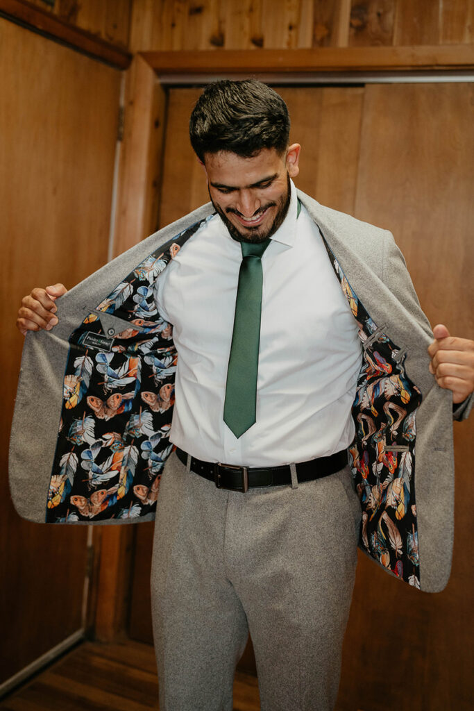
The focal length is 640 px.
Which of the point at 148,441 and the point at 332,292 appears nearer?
the point at 332,292

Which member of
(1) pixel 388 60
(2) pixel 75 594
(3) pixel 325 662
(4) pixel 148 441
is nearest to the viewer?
(3) pixel 325 662

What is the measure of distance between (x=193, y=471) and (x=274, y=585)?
0.99 ft

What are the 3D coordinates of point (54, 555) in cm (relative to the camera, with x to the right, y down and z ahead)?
(-69, 76, 243)

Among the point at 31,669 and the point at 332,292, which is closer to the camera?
the point at 332,292

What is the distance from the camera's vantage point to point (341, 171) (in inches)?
89.3

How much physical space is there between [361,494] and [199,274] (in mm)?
647

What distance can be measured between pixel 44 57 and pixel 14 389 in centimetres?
110

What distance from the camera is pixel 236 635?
1.43 m

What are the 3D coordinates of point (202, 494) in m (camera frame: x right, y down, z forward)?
(-0.07, 0.31, 1.40)

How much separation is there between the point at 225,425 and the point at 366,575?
121cm

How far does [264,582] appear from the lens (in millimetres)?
1332

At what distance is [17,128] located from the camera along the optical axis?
2.03 m

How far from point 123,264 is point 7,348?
0.82 meters

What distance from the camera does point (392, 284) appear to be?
1.34 metres

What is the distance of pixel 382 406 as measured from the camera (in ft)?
4.77

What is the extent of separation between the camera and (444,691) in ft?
7.32

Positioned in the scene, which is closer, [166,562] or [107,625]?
[166,562]

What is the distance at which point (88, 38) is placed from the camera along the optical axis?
7.34 feet

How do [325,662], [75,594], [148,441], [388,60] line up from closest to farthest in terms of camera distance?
[325,662]
[148,441]
[388,60]
[75,594]

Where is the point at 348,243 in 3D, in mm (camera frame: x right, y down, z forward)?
(239, -240, 1367)

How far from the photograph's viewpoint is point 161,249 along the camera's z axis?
1489 mm

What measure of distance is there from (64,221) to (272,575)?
1508mm
